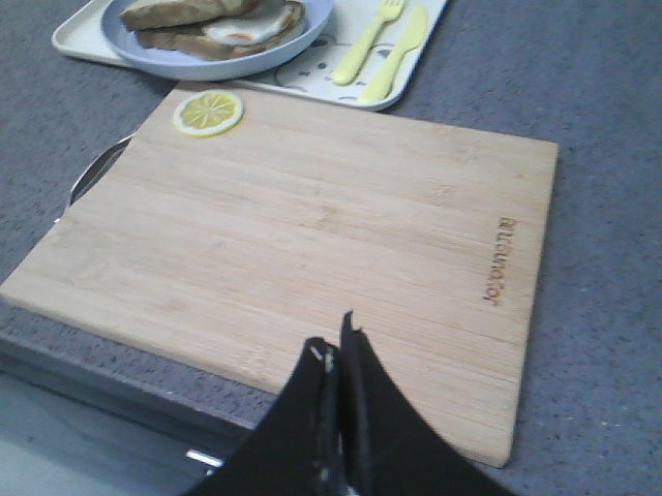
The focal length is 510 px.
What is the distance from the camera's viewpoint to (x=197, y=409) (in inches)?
11.75

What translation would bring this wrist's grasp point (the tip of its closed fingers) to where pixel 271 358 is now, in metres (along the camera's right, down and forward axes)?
(-0.036, 0.039, 0.179)

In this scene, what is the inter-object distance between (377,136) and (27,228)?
0.276 m

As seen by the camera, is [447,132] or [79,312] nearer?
[79,312]

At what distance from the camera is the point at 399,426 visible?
7.6 cm

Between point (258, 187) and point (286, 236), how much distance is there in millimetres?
53

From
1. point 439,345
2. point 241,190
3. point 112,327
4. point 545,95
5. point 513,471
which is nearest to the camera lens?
point 513,471

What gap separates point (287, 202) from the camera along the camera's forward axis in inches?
14.54

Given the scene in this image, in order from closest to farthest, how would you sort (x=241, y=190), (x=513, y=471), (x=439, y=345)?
(x=513, y=471), (x=439, y=345), (x=241, y=190)

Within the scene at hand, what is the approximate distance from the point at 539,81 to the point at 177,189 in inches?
13.01

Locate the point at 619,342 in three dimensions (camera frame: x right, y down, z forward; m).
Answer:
(0.171, 0.063, 0.303)

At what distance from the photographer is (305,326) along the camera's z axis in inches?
12.07

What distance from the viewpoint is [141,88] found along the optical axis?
19.00 inches

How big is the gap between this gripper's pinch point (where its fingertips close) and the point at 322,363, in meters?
0.021

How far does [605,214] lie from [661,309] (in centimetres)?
7.8

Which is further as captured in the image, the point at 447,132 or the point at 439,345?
the point at 447,132

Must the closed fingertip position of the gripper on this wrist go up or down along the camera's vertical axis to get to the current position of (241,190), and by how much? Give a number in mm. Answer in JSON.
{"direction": "up", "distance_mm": 66}

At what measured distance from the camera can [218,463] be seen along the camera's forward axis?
313 millimetres

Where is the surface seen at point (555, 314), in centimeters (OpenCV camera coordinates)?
(14.1, 4.9, 31.7)

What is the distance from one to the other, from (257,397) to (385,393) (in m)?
0.229

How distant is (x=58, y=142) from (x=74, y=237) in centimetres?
12.6

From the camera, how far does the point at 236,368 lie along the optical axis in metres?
0.294

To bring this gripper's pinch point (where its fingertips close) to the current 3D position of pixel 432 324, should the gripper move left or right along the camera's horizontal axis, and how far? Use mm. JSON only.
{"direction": "right", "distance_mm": 59}

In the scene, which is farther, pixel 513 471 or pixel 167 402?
pixel 167 402

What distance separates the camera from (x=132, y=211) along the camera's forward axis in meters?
0.372

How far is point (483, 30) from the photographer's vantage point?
517mm

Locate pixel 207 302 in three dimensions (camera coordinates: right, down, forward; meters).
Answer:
(-0.076, 0.042, 0.322)
